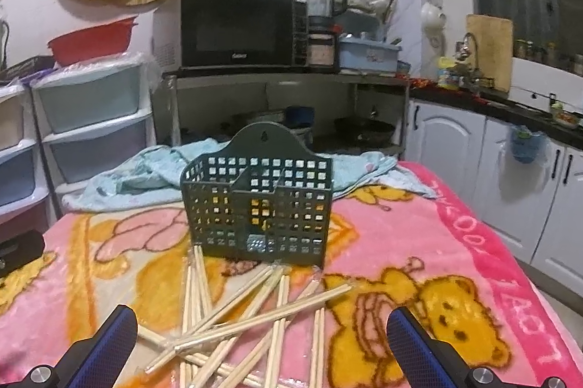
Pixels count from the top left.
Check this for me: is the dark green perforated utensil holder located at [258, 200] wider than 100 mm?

Yep.

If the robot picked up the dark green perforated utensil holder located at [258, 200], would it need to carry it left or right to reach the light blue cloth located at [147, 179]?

Left.

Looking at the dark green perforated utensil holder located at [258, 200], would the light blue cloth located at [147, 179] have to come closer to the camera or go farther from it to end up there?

Closer.

